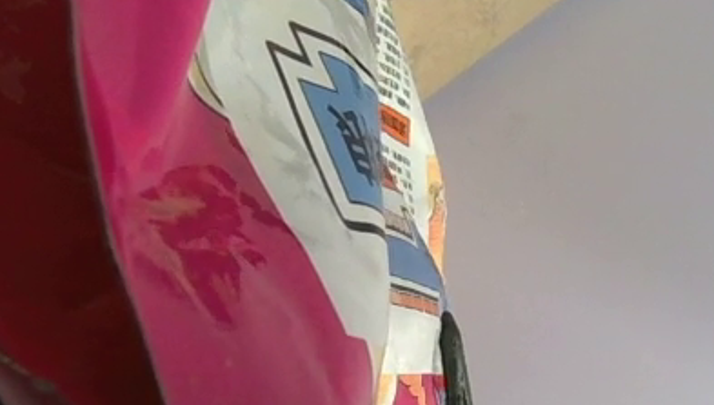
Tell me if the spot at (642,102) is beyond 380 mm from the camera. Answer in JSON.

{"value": true}

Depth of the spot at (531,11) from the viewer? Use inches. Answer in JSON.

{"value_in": 32.1}

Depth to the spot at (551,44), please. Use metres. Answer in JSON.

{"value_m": 0.852}

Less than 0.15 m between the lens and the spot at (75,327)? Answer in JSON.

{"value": true}

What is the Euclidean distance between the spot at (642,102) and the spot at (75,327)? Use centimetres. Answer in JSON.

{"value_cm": 82.3}

